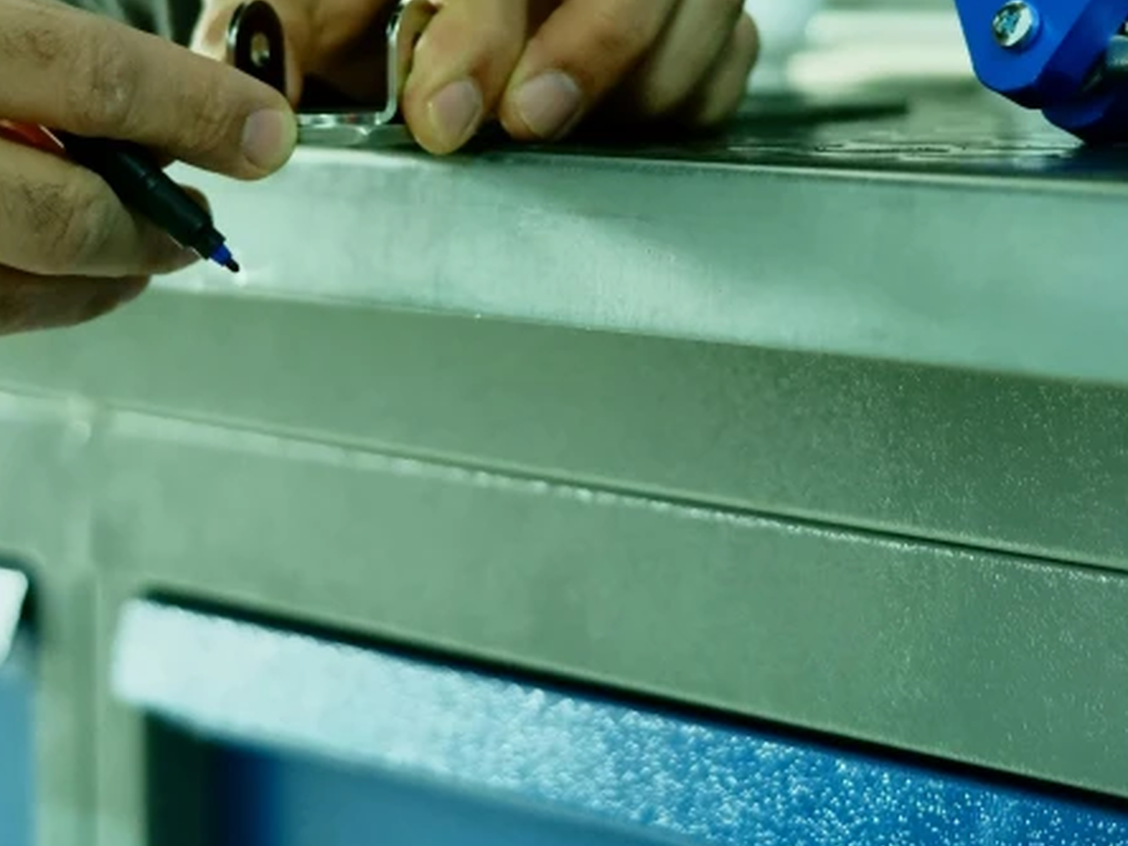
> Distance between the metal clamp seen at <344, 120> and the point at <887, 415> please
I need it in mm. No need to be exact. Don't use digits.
one hundred fifty-one millimetres
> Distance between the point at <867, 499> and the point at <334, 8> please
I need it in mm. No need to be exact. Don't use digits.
one hundred ninety-two millimetres
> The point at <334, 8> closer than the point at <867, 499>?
no
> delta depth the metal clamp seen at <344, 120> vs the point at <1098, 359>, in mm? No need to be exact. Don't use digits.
one hundred forty-eight millimetres
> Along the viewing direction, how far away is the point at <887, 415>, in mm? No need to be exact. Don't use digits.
seven hundred seventy-three millimetres
